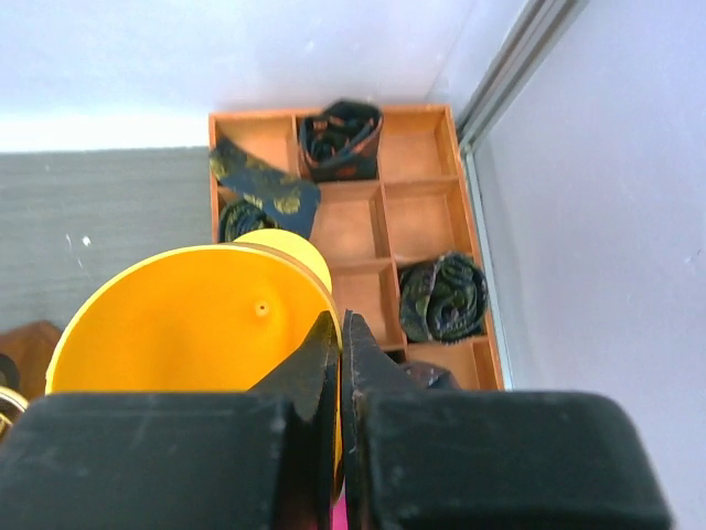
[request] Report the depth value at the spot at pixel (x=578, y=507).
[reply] That's 2.9 cm.
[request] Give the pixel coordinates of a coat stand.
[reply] There isn't a coat stand in this view.
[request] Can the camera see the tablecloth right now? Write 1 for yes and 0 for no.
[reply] 0
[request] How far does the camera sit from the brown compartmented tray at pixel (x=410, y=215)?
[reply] 48.6 cm, roughly.
